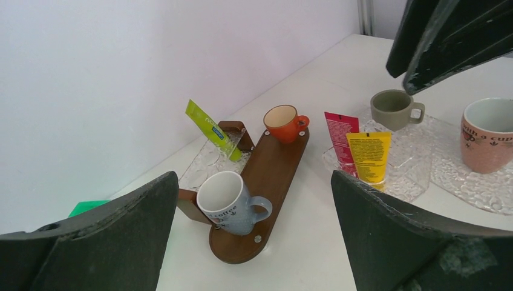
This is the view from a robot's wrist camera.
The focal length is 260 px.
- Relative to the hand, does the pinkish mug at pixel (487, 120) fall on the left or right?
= right
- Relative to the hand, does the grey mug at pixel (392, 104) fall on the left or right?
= right
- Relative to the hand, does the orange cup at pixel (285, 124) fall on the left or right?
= right
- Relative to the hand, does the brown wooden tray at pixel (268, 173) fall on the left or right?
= right
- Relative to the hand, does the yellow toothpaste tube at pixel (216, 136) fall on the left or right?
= left
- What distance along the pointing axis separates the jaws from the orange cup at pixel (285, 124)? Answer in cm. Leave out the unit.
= 23.8
